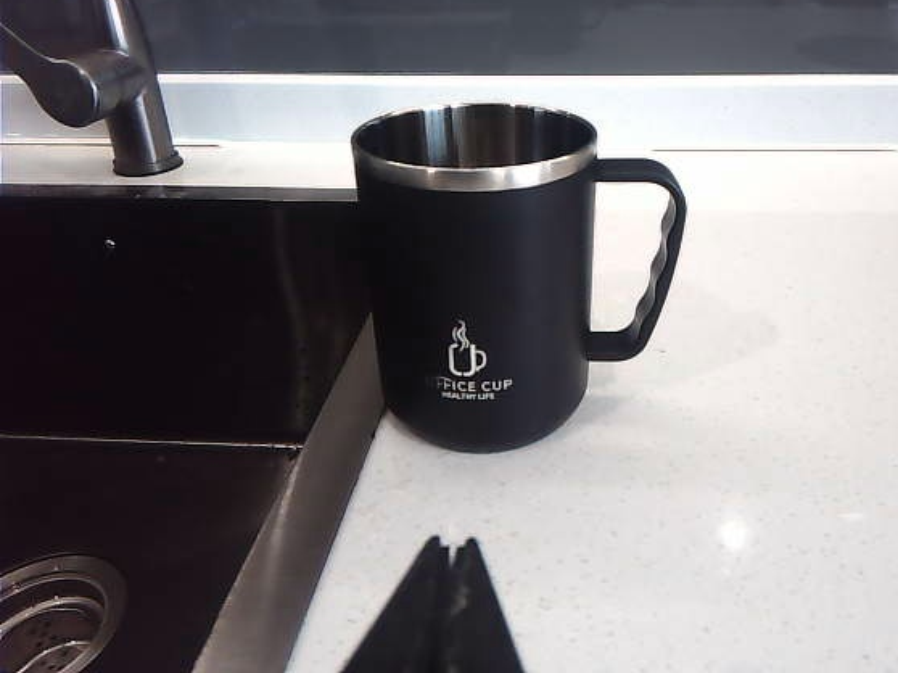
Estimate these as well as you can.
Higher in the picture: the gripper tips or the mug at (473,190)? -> the mug at (473,190)
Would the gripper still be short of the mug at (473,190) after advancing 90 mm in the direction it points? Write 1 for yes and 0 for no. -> 1
